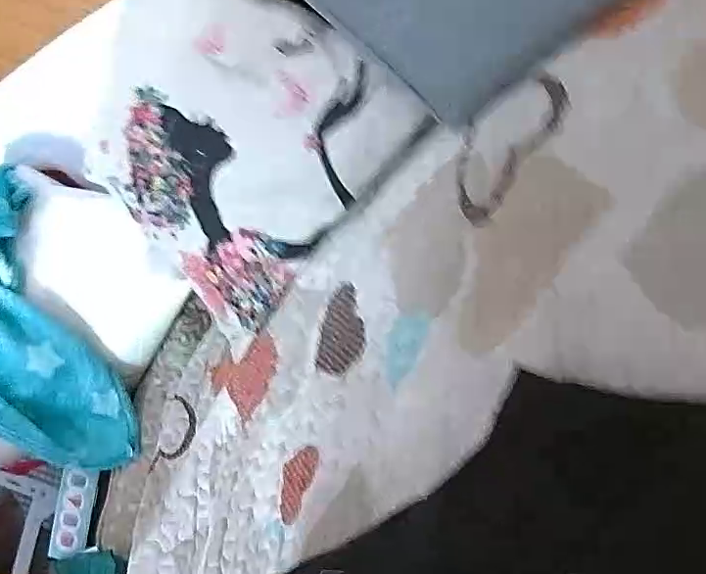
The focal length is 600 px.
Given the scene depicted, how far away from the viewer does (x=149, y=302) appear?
81.8 centimetres

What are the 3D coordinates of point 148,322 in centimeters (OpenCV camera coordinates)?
(-29.4, 4.0, 82.9)

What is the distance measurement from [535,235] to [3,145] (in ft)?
3.02

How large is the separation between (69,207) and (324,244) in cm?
46.3

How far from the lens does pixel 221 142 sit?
1.750ft

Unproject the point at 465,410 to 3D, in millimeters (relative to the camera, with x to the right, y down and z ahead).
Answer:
(58, 64, 304)

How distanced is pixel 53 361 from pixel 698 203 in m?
0.78

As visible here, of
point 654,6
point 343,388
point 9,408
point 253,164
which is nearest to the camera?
point 654,6

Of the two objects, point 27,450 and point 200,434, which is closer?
point 200,434

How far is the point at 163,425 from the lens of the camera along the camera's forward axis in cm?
72.3

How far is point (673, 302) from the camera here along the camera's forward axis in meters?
0.21

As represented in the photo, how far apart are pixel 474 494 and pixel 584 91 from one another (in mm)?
243

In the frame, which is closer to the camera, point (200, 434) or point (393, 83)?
point (393, 83)

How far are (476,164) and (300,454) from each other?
10.35 inches

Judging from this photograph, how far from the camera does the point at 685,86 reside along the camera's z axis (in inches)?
10.09

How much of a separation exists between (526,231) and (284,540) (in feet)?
0.97

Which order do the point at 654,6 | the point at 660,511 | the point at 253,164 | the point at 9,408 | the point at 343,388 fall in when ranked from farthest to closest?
the point at 9,408 > the point at 253,164 > the point at 343,388 > the point at 654,6 > the point at 660,511

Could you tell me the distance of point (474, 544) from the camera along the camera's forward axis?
22.7cm

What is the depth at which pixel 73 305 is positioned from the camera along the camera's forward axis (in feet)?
2.56

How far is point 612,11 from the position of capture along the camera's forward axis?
1.116 ft

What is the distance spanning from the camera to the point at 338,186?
52.3cm

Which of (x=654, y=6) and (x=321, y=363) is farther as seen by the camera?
(x=321, y=363)

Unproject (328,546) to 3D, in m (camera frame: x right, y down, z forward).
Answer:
(-0.020, 0.172, 0.377)
